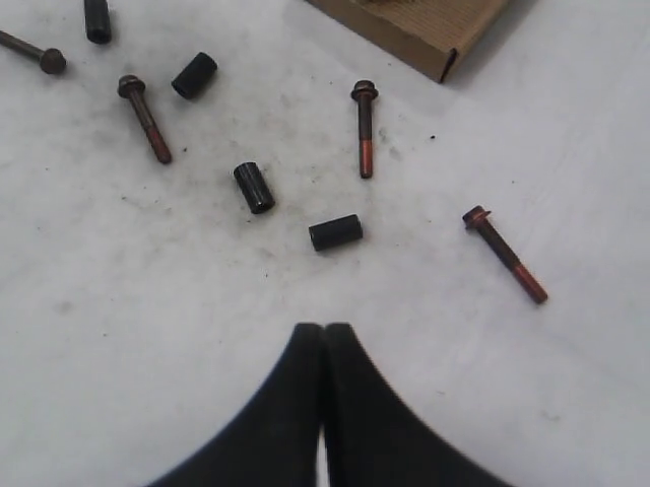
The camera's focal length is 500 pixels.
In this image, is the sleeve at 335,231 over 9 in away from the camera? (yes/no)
yes

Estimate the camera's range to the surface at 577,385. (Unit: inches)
12.4 in

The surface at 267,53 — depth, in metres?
0.398 m

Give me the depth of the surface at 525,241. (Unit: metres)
0.346 m

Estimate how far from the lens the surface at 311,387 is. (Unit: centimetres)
8.7 cm

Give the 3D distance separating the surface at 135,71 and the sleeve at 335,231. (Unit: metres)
0.208 m

